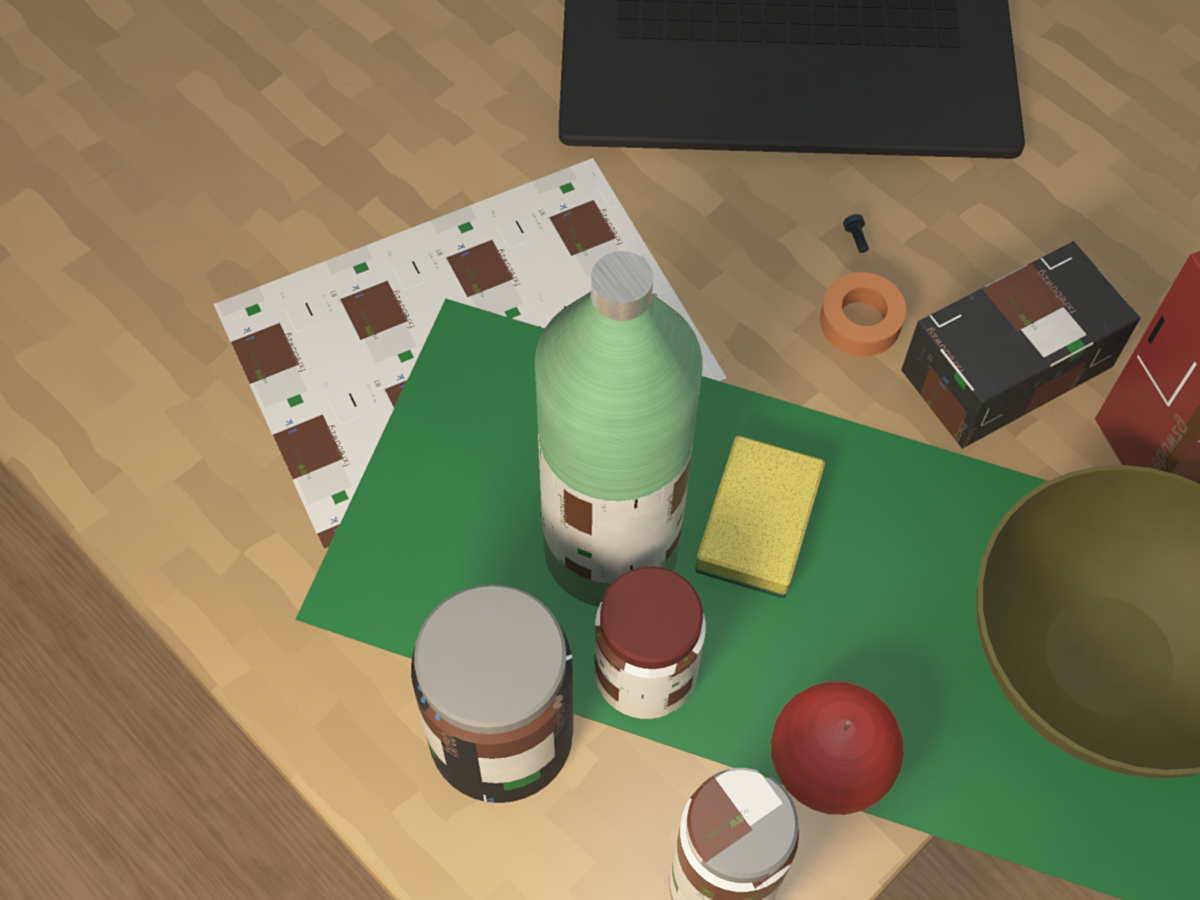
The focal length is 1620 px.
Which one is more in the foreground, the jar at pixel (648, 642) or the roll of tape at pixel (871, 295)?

jar

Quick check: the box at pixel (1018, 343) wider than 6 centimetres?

Yes.

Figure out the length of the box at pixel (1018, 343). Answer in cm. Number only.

14.4

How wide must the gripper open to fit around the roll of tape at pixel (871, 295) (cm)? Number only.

5.5

